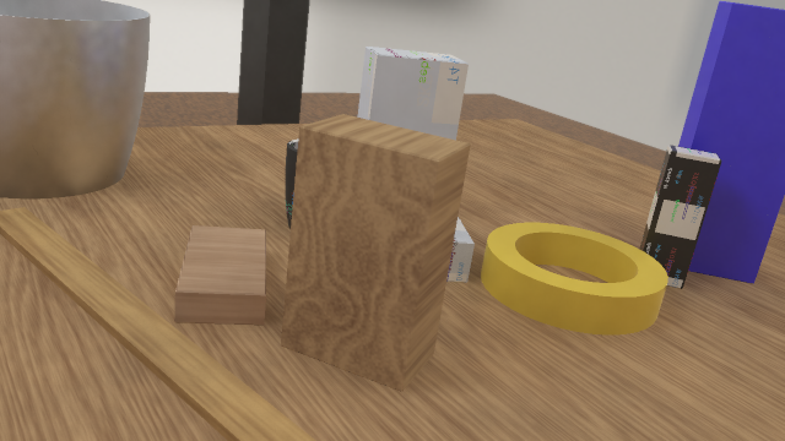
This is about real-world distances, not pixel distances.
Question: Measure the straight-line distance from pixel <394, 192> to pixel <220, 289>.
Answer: Approximately 113 millimetres

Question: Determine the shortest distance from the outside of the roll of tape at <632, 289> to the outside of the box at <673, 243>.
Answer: Approximately 7 millimetres

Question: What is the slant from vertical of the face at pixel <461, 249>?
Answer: Approximately 1°

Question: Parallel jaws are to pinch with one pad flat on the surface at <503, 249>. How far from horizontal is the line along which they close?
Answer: Approximately 90°

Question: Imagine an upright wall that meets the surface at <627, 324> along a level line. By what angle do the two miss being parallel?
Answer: Approximately 0°

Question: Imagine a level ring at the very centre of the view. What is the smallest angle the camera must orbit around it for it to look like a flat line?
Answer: Approximately 20°

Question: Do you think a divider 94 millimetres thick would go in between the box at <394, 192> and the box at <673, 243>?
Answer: Yes

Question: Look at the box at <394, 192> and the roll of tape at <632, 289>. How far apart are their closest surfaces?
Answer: Approximately 79 millimetres

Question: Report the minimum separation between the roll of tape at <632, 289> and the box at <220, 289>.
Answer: Approximately 134 millimetres

